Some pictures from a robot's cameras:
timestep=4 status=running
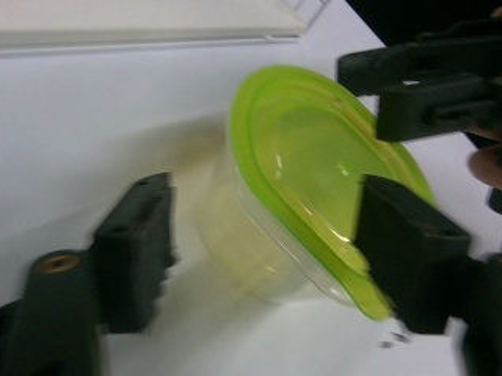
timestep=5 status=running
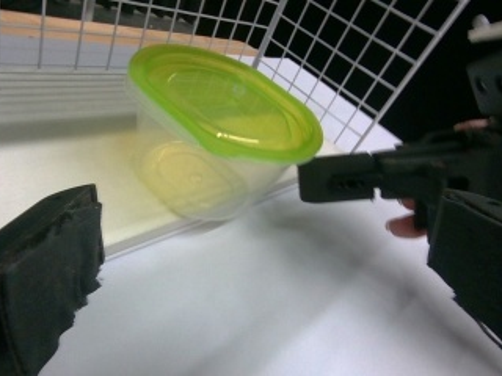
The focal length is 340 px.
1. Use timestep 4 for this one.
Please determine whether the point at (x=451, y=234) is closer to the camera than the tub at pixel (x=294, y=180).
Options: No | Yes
Yes
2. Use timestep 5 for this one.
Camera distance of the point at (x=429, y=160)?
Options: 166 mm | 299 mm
166 mm
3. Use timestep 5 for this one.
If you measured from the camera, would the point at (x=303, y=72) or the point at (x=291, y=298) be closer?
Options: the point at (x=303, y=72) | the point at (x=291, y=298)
the point at (x=291, y=298)
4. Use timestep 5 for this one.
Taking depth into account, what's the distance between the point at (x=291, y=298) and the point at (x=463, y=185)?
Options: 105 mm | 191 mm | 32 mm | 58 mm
105 mm
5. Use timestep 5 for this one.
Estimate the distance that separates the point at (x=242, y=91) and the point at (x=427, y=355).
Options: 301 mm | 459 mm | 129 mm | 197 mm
197 mm
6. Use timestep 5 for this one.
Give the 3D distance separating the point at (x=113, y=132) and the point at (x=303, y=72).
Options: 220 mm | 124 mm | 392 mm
392 mm
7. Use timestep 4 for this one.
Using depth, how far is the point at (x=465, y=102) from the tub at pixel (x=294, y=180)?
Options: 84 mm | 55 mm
84 mm
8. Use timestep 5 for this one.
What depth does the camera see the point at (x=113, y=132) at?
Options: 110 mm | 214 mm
214 mm
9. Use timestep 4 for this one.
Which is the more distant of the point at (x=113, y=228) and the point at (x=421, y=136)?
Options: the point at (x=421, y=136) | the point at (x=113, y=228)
the point at (x=421, y=136)
